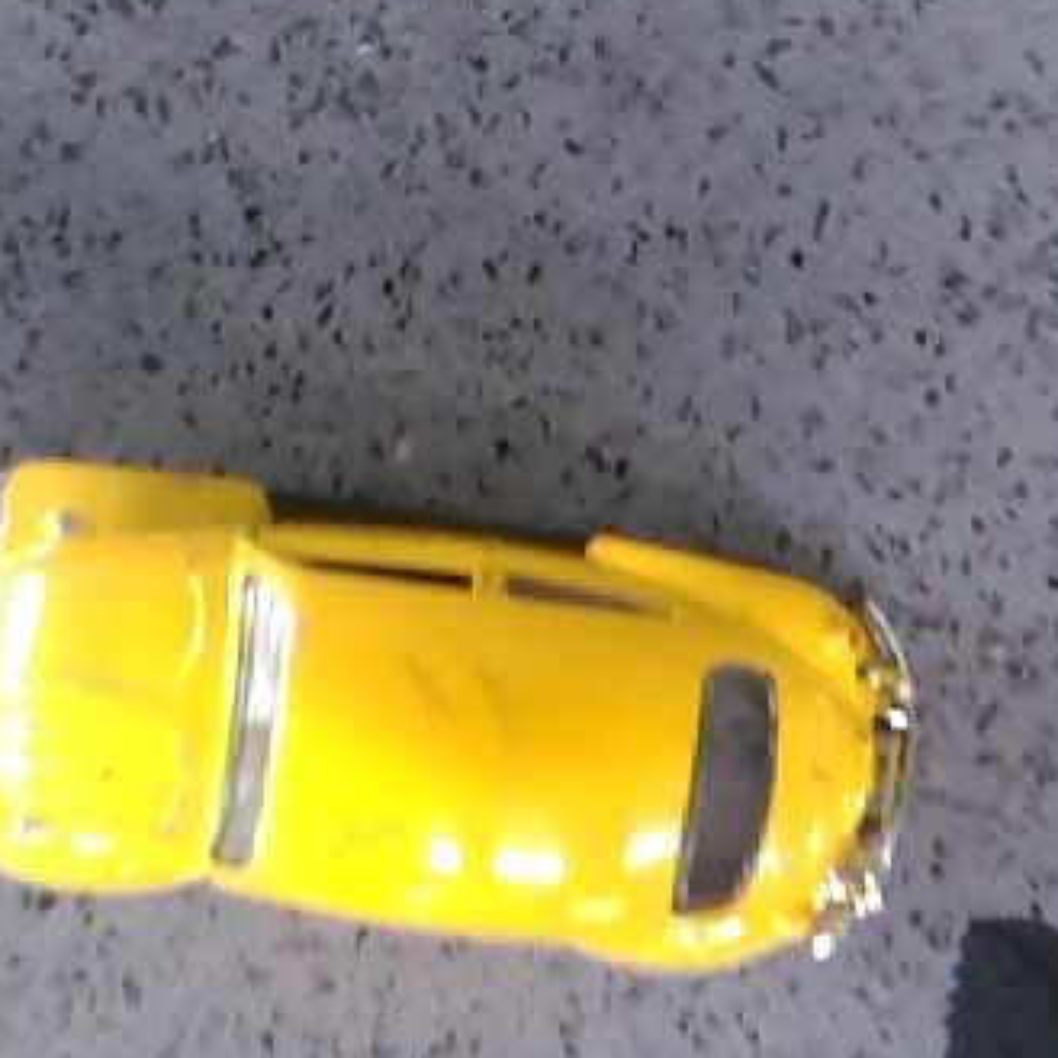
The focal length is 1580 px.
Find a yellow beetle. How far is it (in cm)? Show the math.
Pixel: (628, 750)
Endpoints: (388, 921), (440, 532)
Span in the image = sqrt((440 - 388)^2 + (921 - 532)^2) = 392 px
Physical span ≈ 4.3 cm
Distance = focal length * physical span / span in the image = 1580 * 4.3 / 392 = 17.3 cm
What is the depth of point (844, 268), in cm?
19.5
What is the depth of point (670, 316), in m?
0.195
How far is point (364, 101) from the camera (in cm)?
19.3
